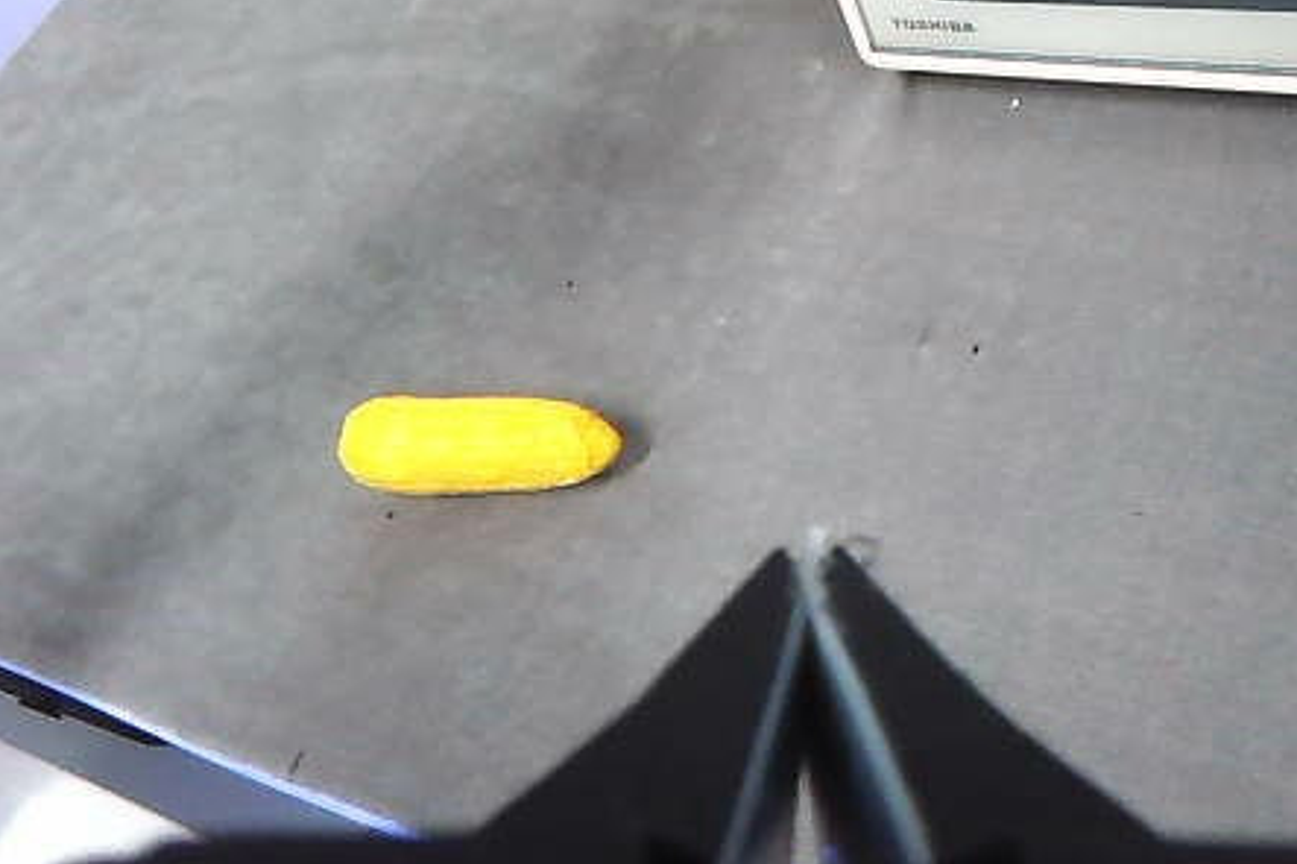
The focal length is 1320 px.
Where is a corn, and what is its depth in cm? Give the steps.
Location: (402, 443)
Edges: (341, 445), (619, 445)
Apparent size = 619 − 341 = 278 px
Physical size ≈ 12.7 cm
Distance from the camera = focal length × physical size / apparent size = 1320 × 12.7 / 278 = 60.3 cm
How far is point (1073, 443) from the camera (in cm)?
52.1
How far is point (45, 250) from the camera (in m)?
0.796
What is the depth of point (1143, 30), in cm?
56.3
